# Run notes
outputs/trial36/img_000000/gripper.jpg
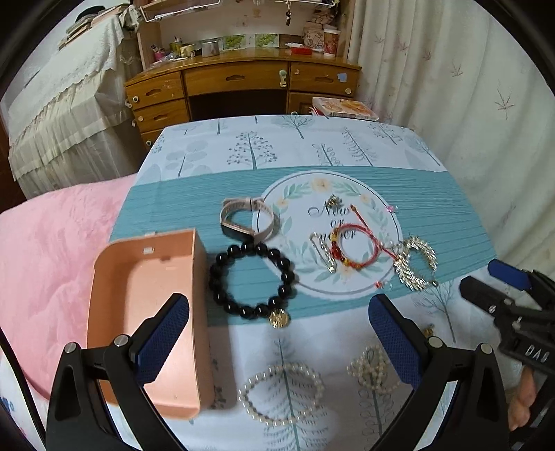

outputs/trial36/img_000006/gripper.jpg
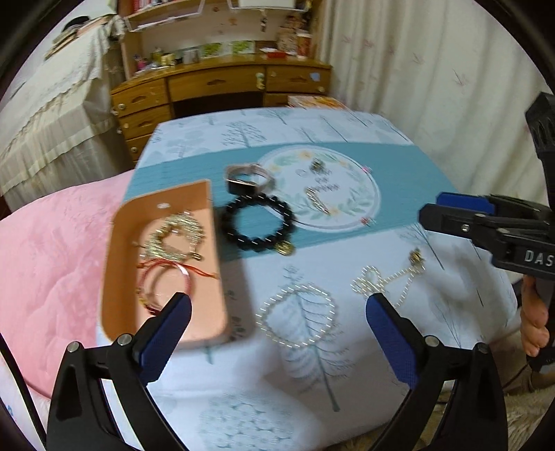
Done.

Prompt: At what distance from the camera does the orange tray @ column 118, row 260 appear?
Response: roughly 196 millimetres

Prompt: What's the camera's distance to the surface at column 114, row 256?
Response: roughly 190 millimetres

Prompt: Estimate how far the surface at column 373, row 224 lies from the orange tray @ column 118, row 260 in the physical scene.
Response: roughly 328 millimetres

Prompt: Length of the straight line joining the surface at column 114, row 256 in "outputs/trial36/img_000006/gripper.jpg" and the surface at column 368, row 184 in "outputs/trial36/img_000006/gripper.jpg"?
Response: roughly 377 millimetres

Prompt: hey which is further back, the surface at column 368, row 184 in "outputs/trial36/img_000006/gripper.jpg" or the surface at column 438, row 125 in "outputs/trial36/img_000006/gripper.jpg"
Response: the surface at column 438, row 125 in "outputs/trial36/img_000006/gripper.jpg"

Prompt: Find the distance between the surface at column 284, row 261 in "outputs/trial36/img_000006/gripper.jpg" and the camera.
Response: roughly 235 millimetres

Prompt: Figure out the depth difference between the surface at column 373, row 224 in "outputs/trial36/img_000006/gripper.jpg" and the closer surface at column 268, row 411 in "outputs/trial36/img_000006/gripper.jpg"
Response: roughly 130 millimetres

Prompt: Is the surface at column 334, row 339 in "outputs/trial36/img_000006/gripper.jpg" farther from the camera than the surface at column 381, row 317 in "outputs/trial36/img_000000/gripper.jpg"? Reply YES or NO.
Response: YES

